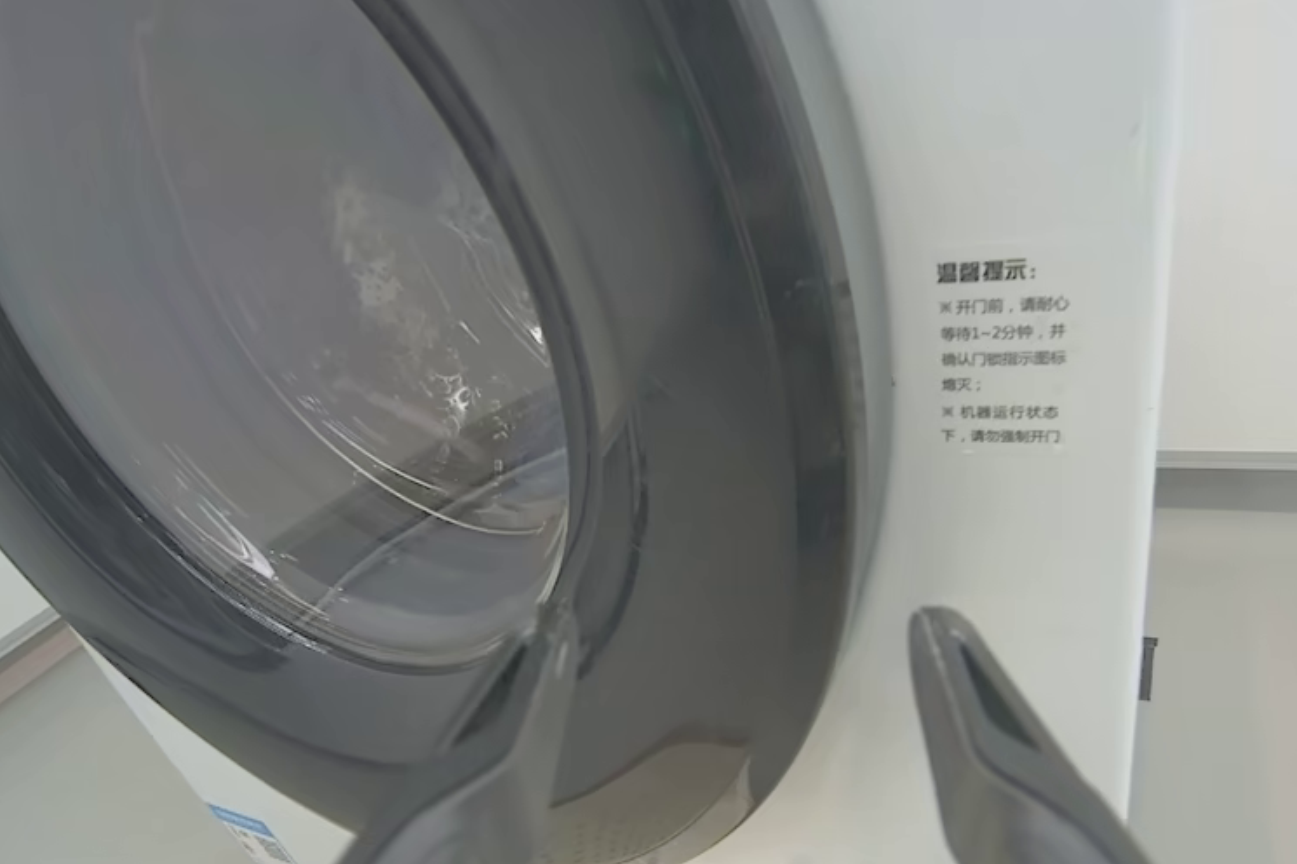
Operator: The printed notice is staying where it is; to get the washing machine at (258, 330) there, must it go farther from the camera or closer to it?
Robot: closer
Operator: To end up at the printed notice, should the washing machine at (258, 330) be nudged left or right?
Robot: right
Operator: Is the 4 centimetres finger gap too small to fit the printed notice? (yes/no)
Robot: no
